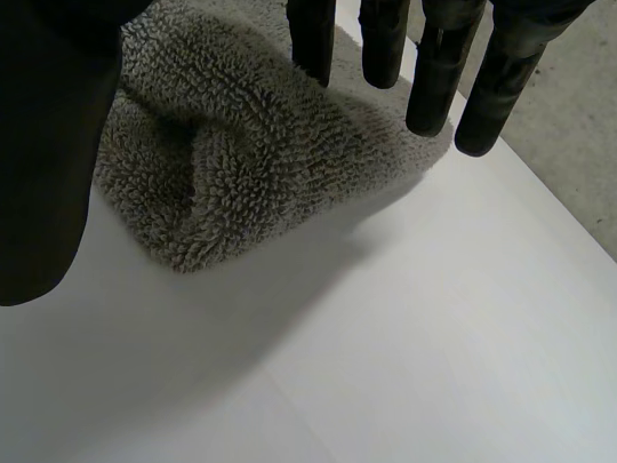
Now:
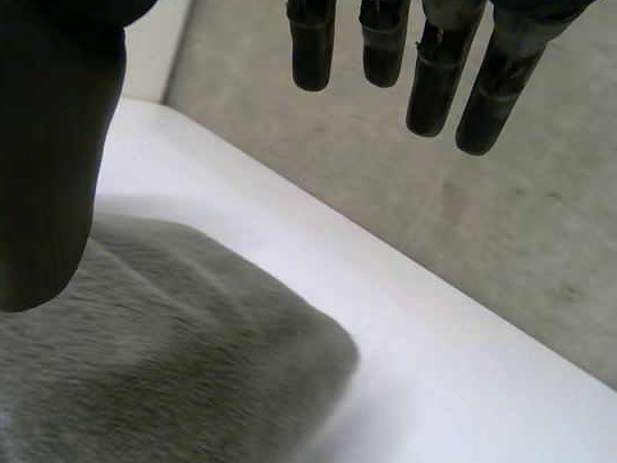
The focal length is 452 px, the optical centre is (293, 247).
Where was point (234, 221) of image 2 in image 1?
out of view
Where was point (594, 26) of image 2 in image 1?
out of view
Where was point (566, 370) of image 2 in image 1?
[502, 148]
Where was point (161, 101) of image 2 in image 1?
out of view
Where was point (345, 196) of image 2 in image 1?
out of view
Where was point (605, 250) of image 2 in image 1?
[586, 31]
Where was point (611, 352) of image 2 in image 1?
[550, 141]
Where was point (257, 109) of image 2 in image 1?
out of view
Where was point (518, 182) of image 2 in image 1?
out of view
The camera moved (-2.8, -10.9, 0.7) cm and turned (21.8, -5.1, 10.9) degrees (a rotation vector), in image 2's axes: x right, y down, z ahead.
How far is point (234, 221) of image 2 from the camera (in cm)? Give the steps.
In image 1: out of view, so can't triangulate
Depth ≈ 53.1 cm
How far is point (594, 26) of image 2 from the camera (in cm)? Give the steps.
In image 1: out of view, so can't triangulate
Depth ≈ 50.7 cm
